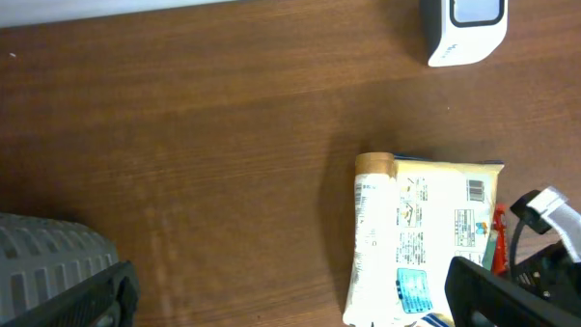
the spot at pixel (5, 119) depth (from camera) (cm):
41
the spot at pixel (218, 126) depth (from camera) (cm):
42
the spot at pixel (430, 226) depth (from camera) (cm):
36
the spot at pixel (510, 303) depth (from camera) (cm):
7
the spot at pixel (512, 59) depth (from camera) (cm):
46
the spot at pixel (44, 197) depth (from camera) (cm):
39
